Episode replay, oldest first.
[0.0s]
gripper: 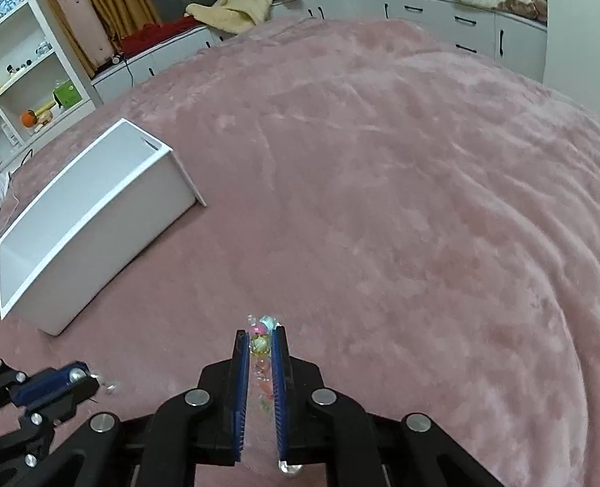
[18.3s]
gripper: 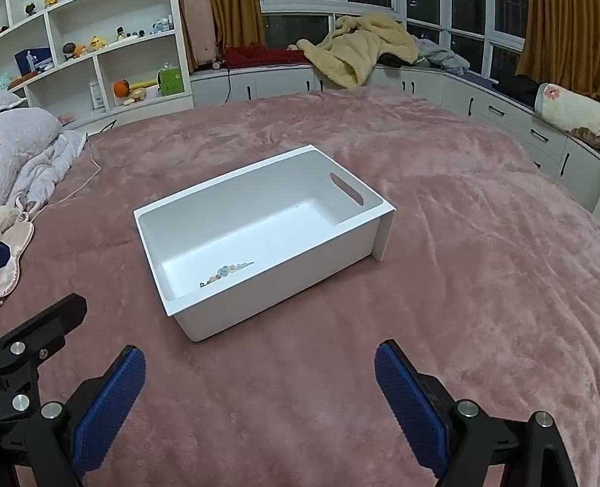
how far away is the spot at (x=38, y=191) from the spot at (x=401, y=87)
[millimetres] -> 2090
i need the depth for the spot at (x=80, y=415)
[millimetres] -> 59
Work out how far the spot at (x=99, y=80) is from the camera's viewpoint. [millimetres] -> 950
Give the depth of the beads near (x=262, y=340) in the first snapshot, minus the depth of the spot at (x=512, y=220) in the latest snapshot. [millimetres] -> -390
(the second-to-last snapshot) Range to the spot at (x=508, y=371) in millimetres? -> 188
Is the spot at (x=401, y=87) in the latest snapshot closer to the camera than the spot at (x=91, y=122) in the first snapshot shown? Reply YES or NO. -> NO
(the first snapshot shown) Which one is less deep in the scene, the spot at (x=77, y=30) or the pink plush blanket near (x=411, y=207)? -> pink plush blanket near (x=411, y=207)
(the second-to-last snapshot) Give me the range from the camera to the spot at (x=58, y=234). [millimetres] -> 379
